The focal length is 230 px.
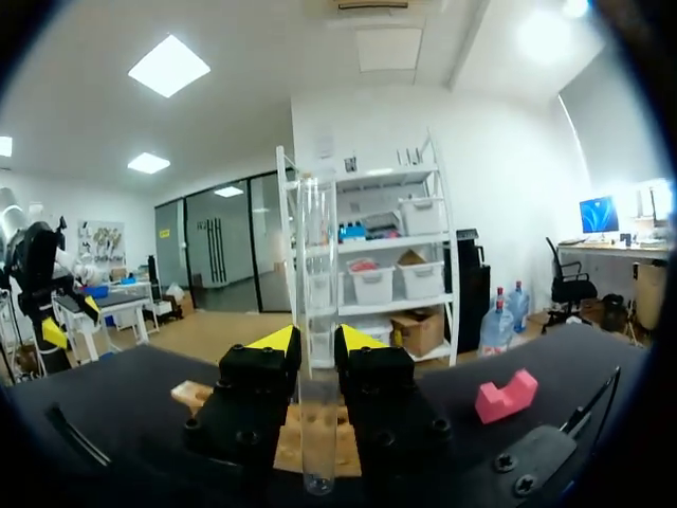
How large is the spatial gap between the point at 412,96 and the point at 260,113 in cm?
171.6

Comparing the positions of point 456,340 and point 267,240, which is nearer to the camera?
point 456,340

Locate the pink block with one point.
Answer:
(507, 397)

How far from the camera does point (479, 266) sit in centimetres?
148.3

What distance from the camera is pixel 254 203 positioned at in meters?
3.520

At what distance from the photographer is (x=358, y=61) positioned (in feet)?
4.792

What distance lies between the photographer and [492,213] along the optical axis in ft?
5.503

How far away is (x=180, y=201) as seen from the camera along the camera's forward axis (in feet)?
12.877

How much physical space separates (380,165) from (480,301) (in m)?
1.451

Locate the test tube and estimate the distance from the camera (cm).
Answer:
(315, 319), 8.6 cm

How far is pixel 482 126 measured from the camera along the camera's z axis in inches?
63.63

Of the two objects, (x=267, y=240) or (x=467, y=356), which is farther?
(x=267, y=240)

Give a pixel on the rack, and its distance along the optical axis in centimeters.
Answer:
(193, 395), 17.9 centimeters

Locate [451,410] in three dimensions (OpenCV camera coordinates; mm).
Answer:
(173, 224, 206)

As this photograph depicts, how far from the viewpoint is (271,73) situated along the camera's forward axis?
5.167ft

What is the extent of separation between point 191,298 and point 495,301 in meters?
4.690

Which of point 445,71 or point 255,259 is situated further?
point 255,259

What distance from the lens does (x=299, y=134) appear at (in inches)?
79.57

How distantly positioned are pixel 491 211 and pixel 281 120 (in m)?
2.606

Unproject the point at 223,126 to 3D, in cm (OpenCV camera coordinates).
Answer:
(-130.2, -155.0, 239.2)
